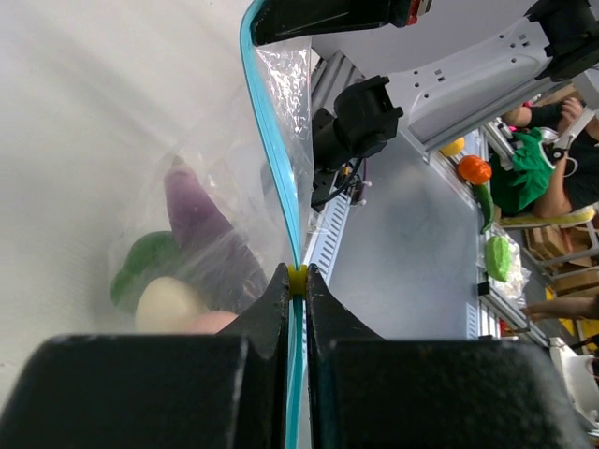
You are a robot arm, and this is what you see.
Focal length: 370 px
Q1. Any small yellow slider in view? Format: JSON
A1. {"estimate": true}

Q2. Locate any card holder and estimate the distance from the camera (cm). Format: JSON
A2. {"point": null, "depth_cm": null}

Q3. How long would a straight line from the spot at pixel (x=487, y=335) to the spot at pixel (x=498, y=77) be? Measure in cm. Format: JSON
A3. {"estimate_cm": 50.7}

Q4. the depth at the green pepper at (x=143, y=265)? Measure in cm. Format: JSON
A4. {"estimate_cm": 32.4}

Q5. Looking at this photo, what's the depth of the spot at pixel (x=498, y=64)? Measure in cm. Format: JSON
A5. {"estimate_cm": 43.5}

